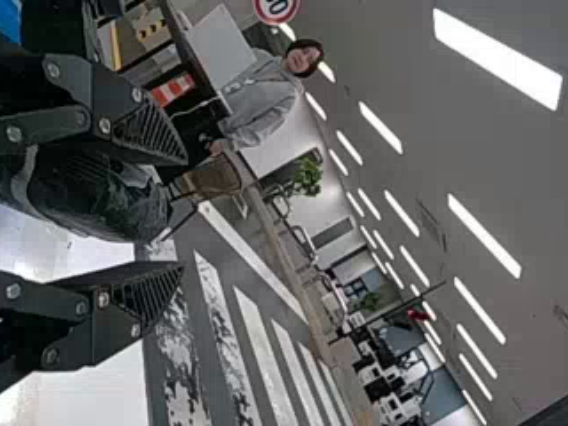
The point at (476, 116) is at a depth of 328.5 centimetres.
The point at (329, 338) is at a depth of 719.0 centimetres.
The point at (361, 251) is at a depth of 928.1 centimetres.
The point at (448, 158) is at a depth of 422.9 centimetres.
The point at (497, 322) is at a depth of 554.6 centimetres.
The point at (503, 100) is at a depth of 282.6 centimetres.
